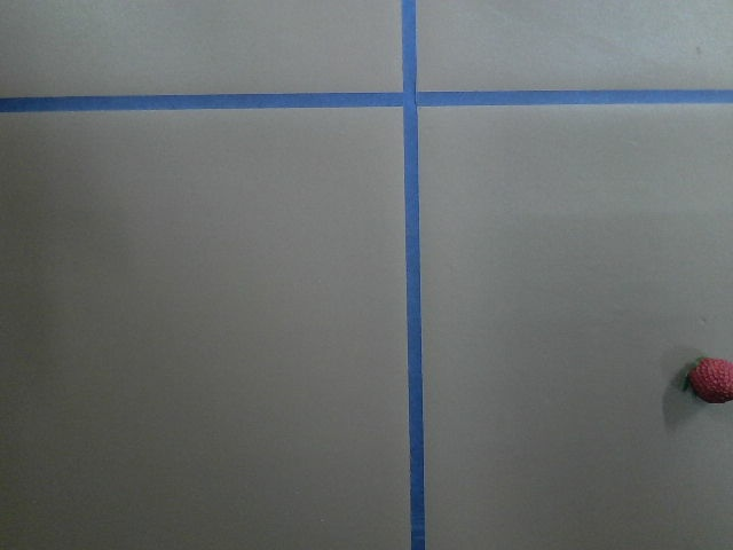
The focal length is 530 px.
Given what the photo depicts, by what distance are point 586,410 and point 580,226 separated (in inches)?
5.07

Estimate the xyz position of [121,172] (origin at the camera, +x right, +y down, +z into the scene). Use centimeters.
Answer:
(-16.7, -7.2, 36.3)

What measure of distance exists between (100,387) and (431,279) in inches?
9.43

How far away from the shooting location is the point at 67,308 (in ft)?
1.19

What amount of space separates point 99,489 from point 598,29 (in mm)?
469

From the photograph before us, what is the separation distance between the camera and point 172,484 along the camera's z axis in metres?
0.37

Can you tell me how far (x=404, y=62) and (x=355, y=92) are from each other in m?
0.04

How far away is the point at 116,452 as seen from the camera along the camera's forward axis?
14.44 inches

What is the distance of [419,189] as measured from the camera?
36.7 cm

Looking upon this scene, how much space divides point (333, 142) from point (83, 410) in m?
0.25

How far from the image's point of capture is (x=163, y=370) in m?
0.37

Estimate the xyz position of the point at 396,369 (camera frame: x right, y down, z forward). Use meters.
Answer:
(0.021, 0.063, 0.369)

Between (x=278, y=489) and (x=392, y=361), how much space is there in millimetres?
119

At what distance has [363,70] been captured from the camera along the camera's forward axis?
0.36 m

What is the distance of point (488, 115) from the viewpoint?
1.203 feet

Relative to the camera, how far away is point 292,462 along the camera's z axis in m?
0.37

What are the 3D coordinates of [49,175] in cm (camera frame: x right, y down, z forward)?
(-21.6, -7.0, 36.1)

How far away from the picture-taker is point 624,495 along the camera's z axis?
374mm
